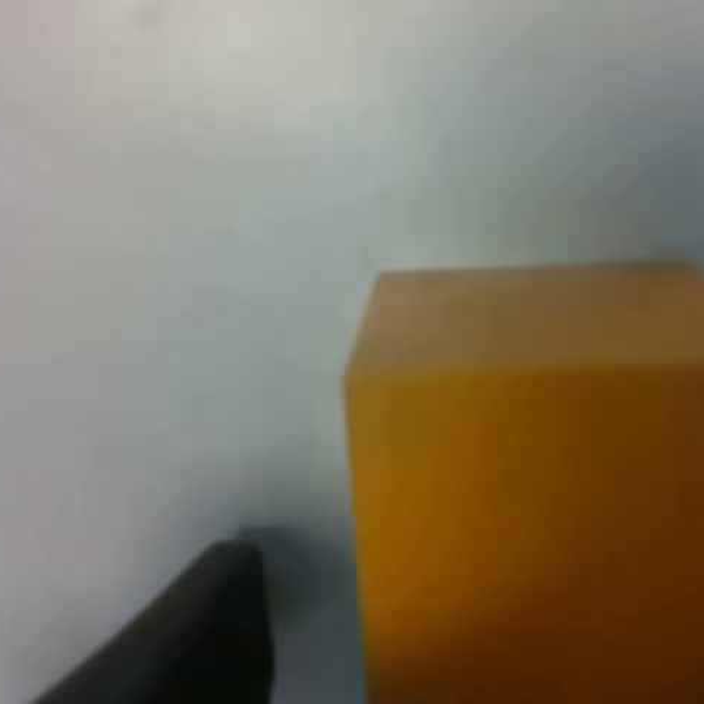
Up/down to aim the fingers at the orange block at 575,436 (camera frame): up
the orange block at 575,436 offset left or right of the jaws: right: 9 millimetres
